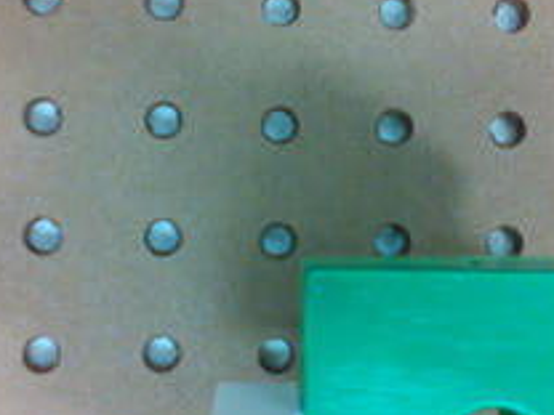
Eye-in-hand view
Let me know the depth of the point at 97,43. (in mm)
167 millimetres
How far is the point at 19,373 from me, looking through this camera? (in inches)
6.7 inches
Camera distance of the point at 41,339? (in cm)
17.0 centimetres
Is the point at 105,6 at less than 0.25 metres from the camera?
yes
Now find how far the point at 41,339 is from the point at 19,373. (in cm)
0.8 centimetres
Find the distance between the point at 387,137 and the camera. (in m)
0.174 metres
